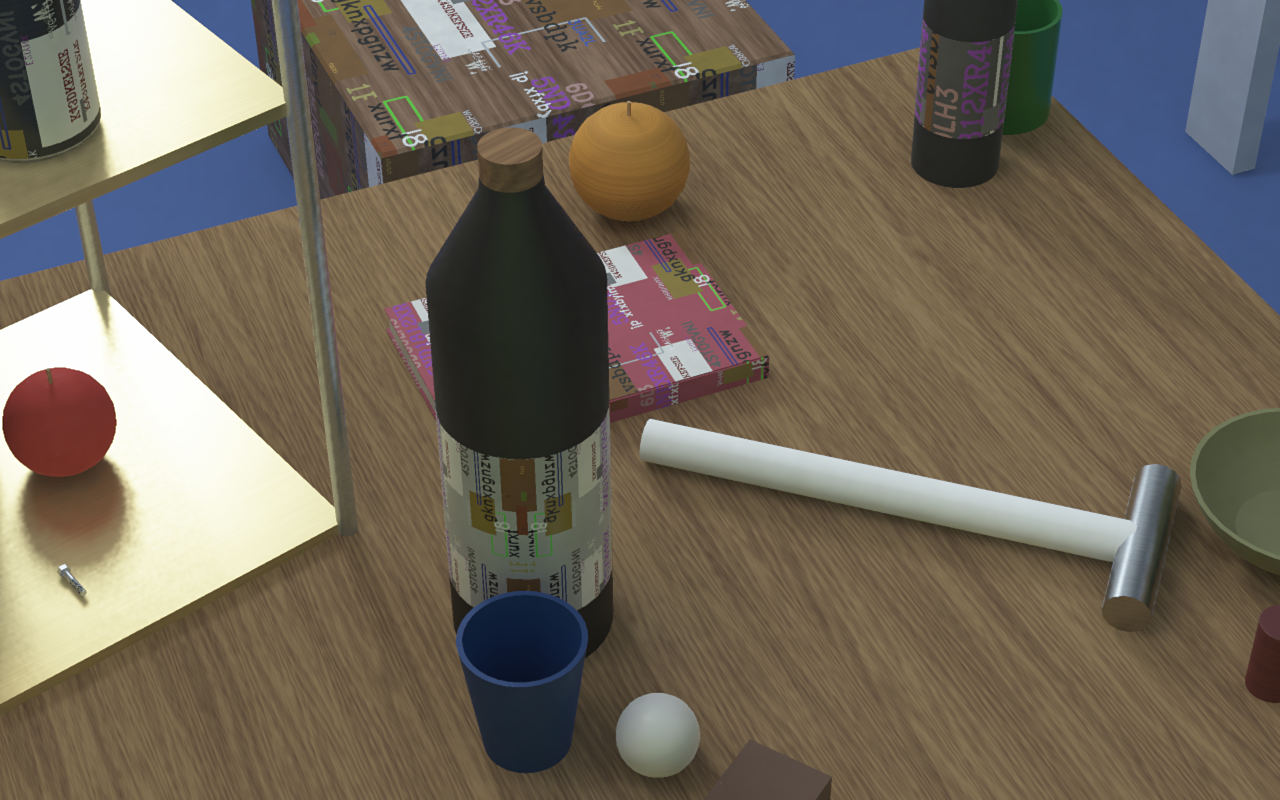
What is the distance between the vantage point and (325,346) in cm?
125.3

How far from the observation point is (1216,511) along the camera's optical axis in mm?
1335

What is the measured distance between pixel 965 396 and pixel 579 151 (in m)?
0.303

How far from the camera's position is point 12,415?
4.396 ft

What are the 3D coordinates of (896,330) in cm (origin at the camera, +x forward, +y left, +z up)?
(148.2, -16.1, 4.4)

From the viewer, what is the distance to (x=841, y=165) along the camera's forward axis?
1.617 m

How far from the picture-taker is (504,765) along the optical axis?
1212 millimetres

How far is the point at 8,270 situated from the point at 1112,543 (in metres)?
2.003

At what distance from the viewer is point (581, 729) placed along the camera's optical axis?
1.235 meters

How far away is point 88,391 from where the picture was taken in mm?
1347

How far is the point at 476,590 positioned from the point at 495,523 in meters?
0.057

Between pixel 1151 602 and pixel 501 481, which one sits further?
pixel 1151 602

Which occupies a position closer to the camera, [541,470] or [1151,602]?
[541,470]

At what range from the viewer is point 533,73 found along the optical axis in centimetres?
276.1

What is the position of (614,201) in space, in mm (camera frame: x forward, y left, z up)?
(1532, 17, 129)

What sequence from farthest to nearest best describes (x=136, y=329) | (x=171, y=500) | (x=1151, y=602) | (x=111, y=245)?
(x=111, y=245), (x=136, y=329), (x=171, y=500), (x=1151, y=602)

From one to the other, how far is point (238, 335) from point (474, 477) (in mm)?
355
